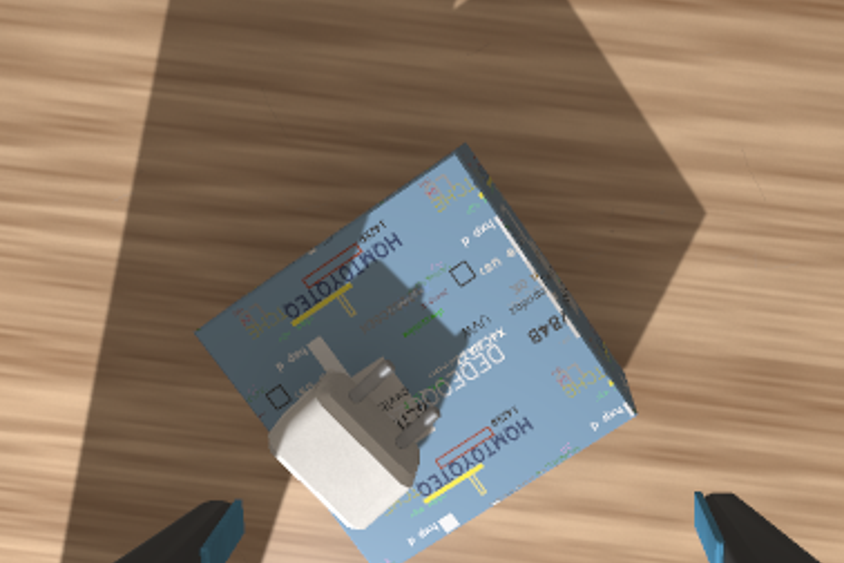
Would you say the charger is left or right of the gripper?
left
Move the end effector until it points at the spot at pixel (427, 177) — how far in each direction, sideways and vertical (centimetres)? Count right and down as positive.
[-1.8, -4.6]
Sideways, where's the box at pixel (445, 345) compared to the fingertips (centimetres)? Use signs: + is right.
-1.3
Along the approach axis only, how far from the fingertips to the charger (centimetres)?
9.3
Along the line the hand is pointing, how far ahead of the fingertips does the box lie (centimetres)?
11.8
